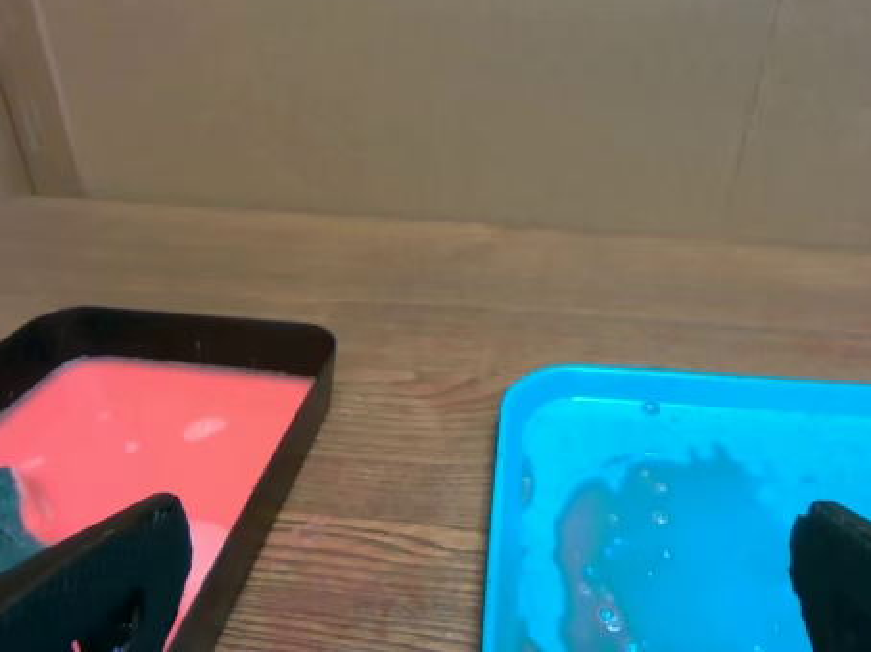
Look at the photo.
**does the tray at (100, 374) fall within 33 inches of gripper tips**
Yes

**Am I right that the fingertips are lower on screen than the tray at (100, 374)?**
Yes

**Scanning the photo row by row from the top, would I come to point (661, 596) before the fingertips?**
No

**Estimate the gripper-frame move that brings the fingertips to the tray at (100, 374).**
Left by 9.4 inches, down by 5.1 inches, forward by 9.8 inches

